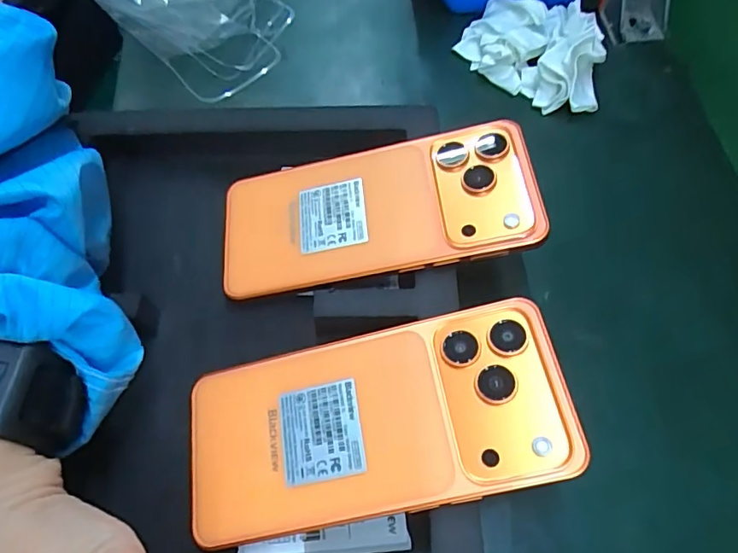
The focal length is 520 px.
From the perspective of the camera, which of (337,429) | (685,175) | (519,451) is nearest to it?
(519,451)

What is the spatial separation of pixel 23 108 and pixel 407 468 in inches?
8.61

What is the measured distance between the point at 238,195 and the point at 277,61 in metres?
0.14

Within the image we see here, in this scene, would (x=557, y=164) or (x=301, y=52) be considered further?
(x=301, y=52)

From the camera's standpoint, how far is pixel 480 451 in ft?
0.68

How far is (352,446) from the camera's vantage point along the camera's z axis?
0.722ft

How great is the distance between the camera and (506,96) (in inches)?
13.80

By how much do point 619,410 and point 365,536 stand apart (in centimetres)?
13.3

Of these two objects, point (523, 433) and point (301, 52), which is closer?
point (523, 433)

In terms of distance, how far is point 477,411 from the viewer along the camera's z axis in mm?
213

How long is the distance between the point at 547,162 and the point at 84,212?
0.26 metres

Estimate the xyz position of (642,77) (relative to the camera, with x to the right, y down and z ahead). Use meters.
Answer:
(0.185, -0.135, 0.351)

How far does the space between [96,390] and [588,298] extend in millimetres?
242

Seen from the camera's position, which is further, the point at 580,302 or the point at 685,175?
the point at 685,175

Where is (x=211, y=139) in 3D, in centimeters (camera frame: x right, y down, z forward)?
(-9.3, -8.1, 30.6)

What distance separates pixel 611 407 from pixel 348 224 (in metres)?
0.16

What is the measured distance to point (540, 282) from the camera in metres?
0.29

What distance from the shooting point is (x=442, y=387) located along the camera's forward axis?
0.22 meters

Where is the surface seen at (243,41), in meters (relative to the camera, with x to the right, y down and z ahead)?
(-0.090, -0.169, 0.374)

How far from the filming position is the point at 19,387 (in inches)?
7.61

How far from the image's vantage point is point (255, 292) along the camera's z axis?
265mm

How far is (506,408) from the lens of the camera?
8.29 inches

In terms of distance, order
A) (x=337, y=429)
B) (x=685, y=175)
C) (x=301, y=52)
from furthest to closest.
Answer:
(x=301, y=52)
(x=685, y=175)
(x=337, y=429)
